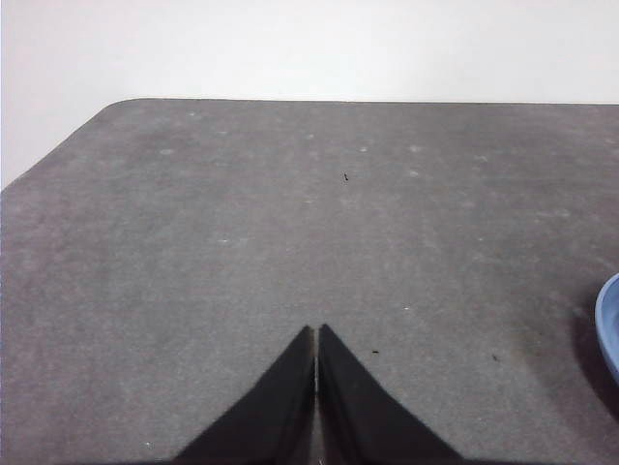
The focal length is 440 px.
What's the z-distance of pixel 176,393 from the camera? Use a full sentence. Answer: Pixel 176,393 is at a depth of 24.6 cm.
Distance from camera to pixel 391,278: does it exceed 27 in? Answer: nope
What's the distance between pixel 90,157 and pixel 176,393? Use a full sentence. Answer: As the crow flies, pixel 90,157 to pixel 176,393 is 37.3 cm.
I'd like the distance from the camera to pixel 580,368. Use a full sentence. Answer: The camera is separated from pixel 580,368 by 26.7 cm.
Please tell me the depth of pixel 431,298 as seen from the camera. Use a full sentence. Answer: In this image, the depth of pixel 431,298 is roughly 31.7 cm.
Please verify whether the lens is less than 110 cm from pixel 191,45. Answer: yep
